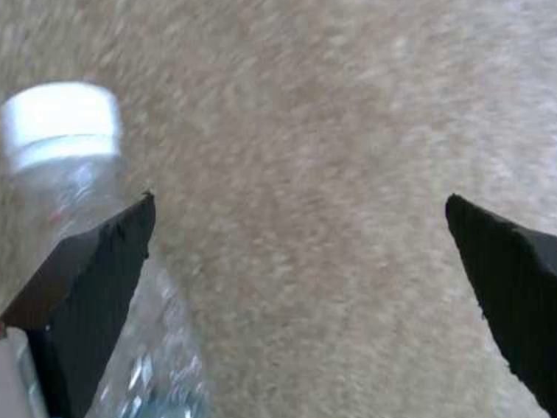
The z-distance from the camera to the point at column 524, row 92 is 243 millimetres.
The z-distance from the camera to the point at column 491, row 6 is 232 millimetres.
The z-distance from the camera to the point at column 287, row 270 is 189 millimetres.
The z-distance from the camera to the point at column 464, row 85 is 226 millimetres.
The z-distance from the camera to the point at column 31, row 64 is 148 millimetres.
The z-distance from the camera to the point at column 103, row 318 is 90 millimetres.
